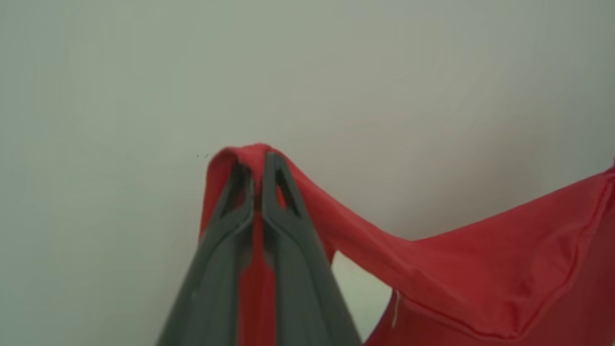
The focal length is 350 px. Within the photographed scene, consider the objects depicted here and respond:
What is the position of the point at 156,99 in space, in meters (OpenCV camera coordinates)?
(-0.097, -0.046, 0.211)

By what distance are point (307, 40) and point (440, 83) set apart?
126 mm

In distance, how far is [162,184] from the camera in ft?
0.760

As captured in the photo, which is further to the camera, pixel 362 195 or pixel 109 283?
pixel 362 195

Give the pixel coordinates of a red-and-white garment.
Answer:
[477,285]

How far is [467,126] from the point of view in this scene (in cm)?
33.0

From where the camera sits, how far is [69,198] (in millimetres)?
209

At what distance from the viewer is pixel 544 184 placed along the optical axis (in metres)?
0.409

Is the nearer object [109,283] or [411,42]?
[109,283]

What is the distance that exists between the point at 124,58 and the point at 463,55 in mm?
263

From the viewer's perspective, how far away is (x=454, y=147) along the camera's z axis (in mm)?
332

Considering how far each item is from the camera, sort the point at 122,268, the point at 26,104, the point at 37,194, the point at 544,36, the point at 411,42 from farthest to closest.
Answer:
1. the point at 544,36
2. the point at 411,42
3. the point at 122,268
4. the point at 37,194
5. the point at 26,104

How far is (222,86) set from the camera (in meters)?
0.226

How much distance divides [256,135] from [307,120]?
41mm

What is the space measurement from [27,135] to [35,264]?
9.0cm

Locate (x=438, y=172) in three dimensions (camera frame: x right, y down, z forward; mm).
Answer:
(114, -2, 335)

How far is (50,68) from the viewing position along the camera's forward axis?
0.585 feet

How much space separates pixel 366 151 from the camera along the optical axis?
293 mm
